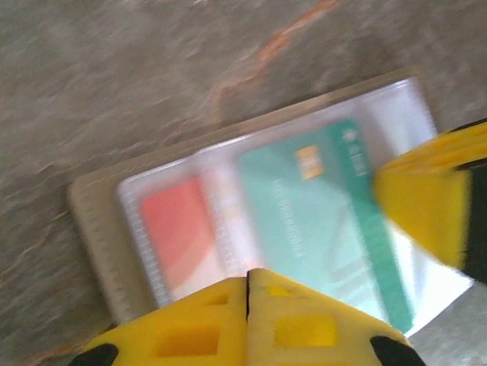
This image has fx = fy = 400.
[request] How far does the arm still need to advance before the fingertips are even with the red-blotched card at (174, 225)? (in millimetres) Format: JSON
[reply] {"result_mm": 27}
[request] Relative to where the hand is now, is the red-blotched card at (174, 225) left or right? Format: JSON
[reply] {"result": "left"}
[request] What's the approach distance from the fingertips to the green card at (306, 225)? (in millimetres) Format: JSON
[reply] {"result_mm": 43}
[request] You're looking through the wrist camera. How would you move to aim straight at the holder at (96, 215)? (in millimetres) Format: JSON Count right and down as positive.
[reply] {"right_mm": -46, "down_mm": -3}
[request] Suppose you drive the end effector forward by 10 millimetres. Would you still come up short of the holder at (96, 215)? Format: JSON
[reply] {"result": true}
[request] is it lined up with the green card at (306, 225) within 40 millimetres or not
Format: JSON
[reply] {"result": true}
